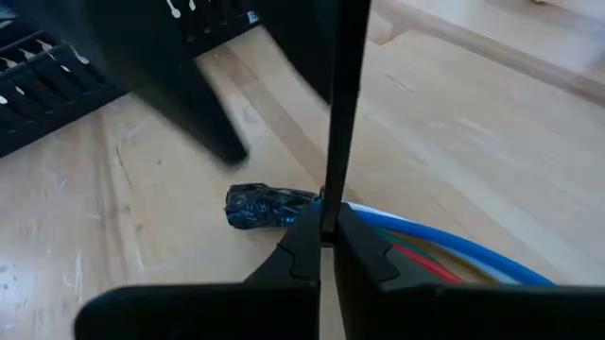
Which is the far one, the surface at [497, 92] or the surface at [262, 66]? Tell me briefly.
The surface at [262, 66], I'd say.

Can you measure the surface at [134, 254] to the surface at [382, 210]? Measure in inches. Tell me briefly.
Somewhere around 4.6 inches.

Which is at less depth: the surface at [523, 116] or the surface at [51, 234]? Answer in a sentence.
The surface at [523, 116] is closer.

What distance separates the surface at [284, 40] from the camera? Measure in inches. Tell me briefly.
About 3.8 inches.

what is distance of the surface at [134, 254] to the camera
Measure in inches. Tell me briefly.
5.7 inches or so.

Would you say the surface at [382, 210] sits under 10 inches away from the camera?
Yep.

